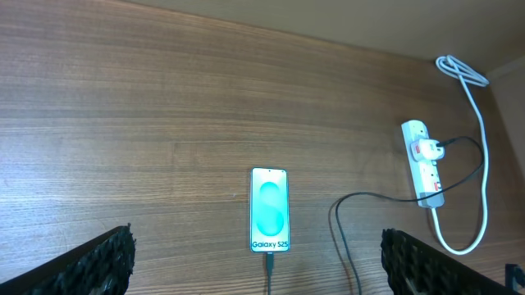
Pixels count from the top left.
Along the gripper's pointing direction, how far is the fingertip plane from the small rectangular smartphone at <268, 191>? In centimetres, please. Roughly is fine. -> 33cm
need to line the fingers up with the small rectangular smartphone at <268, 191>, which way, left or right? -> right
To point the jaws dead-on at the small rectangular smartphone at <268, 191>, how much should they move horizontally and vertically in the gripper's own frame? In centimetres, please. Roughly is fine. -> right by 1cm / down by 21cm
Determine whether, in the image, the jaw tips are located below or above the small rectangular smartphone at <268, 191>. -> below
